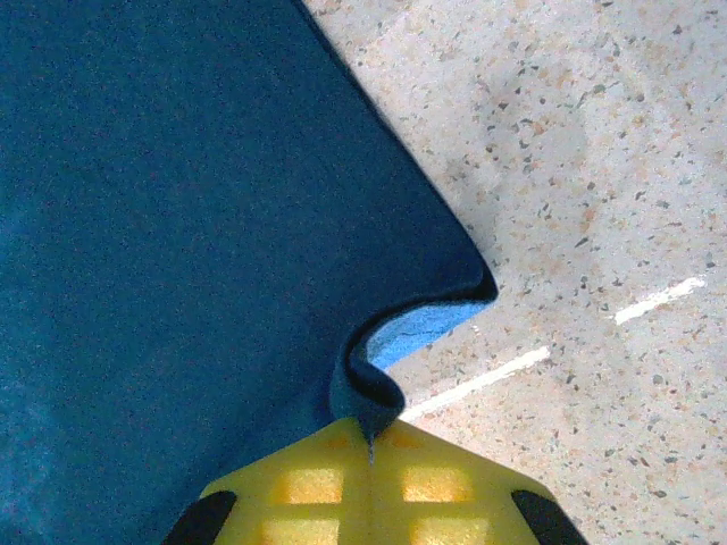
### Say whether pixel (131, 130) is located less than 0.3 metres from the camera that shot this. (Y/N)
Y.

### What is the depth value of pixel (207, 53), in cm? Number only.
16.1

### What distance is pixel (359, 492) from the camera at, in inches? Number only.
2.5

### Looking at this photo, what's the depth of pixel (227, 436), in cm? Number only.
21.6

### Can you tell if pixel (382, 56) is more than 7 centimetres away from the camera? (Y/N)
Y.

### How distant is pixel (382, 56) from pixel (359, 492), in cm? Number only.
13.1

